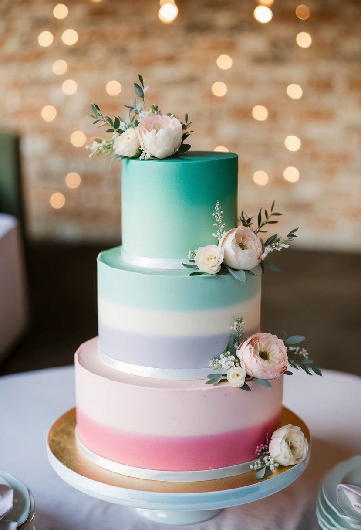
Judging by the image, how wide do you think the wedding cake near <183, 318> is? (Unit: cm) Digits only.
27.3
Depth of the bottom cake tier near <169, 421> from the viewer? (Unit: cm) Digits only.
110.5
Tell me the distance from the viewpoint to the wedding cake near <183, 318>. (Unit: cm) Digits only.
110.9
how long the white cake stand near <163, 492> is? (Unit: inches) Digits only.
11.4
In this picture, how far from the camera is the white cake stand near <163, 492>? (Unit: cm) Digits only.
105.8
